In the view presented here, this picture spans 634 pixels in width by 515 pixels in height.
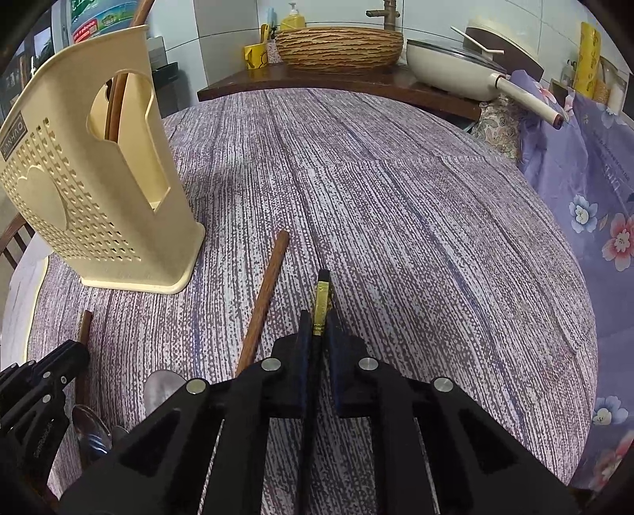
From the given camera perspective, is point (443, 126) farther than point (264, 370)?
Yes

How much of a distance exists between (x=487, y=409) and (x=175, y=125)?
0.537m

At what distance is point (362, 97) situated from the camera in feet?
1.198

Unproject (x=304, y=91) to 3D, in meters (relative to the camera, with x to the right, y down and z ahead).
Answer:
(-0.026, -0.317, 0.393)

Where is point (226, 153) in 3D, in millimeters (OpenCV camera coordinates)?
(-103, -115, 244)

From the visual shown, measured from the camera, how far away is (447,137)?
0.273m

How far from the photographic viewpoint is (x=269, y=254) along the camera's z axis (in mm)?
157

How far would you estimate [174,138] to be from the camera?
0.298 metres

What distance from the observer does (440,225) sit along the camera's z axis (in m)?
0.172

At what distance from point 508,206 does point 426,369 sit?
0.631ft

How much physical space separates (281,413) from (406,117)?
0.388m

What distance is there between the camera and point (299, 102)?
1.147 feet

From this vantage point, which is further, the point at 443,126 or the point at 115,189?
the point at 443,126

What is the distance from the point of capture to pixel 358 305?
5.28 inches

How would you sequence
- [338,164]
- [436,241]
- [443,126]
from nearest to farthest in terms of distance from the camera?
1. [436,241]
2. [338,164]
3. [443,126]

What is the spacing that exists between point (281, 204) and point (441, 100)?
518 mm

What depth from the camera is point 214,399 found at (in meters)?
0.060
